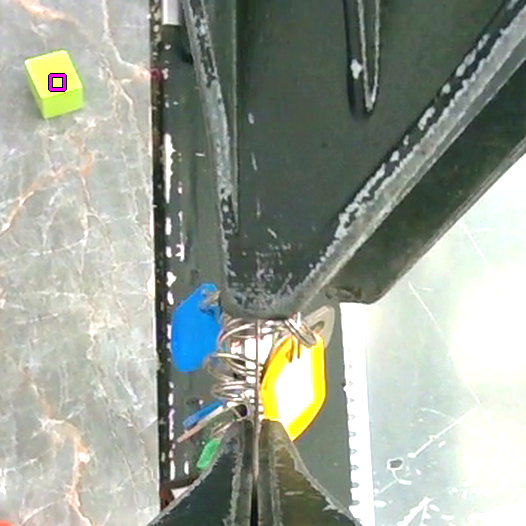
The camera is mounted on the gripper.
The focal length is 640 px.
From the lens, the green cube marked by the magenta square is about 37.0cm away.
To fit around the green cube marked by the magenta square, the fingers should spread 2.7cm.
